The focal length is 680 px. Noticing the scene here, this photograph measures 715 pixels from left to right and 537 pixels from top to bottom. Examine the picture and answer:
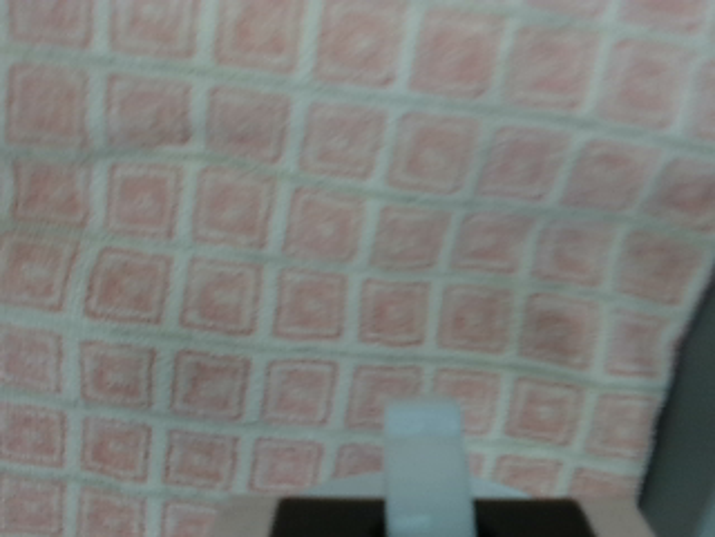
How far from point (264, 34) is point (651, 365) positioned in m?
0.131

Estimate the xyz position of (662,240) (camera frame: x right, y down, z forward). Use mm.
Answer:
(75, -7, 177)

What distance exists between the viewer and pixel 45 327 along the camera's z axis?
16.5 centimetres

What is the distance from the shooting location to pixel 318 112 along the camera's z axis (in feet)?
0.519

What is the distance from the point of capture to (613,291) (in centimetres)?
18.1

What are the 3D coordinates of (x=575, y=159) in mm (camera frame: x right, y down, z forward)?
(50, -26, 166)

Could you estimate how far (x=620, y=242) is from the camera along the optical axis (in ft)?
0.584

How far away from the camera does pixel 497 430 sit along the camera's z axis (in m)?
0.188

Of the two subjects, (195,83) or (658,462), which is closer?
(195,83)

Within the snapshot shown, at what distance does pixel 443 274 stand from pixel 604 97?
0.188 feet

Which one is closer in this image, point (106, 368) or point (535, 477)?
point (106, 368)

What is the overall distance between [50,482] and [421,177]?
0.415ft

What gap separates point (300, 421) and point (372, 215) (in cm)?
5.7

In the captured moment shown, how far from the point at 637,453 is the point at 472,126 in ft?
0.334

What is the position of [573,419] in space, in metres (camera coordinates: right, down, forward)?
(0.055, 0.041, 0.186)

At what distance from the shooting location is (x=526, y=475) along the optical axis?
19.2 centimetres

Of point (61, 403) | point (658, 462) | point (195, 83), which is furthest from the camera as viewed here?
point (658, 462)

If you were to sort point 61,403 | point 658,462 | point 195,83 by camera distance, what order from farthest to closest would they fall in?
1. point 658,462
2. point 61,403
3. point 195,83

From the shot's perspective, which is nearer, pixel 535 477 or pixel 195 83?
pixel 195 83

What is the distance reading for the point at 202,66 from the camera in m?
0.152

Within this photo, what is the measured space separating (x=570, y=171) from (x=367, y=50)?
57 millimetres

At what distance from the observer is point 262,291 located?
170mm

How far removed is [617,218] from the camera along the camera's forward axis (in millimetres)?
175
